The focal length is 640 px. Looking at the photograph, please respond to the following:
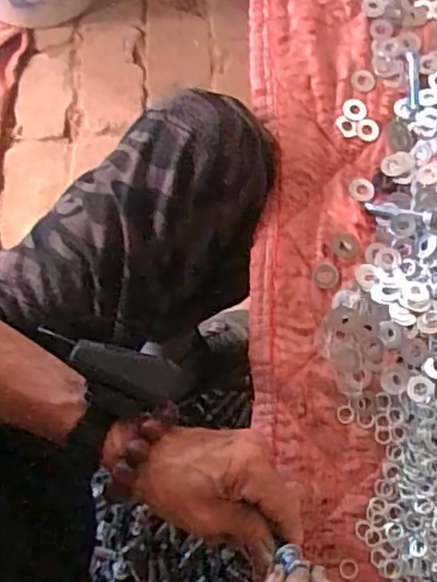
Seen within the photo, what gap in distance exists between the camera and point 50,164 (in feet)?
3.430

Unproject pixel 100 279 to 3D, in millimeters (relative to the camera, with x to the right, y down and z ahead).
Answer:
(-91, -8, 511)

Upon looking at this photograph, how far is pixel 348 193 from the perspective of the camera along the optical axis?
54.5cm

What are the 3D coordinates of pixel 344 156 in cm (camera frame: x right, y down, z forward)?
(11.0, -11.5, 55.2)

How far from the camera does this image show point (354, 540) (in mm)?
474

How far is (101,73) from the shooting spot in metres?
1.068

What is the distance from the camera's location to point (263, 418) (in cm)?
51.7

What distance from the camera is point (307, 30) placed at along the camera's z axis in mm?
580

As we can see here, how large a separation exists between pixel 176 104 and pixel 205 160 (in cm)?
5.2

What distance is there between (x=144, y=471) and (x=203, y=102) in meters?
0.282

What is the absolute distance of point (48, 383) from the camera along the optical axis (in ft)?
1.433

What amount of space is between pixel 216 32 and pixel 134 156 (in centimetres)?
66.1

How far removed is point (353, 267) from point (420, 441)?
5.93 inches

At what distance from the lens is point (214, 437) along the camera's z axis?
43.4 cm

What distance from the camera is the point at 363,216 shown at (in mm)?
540

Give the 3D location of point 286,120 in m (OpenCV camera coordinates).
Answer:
(0.060, -0.147, 0.557)

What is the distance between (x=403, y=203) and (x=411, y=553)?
28.2cm

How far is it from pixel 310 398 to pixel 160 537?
17.68 inches
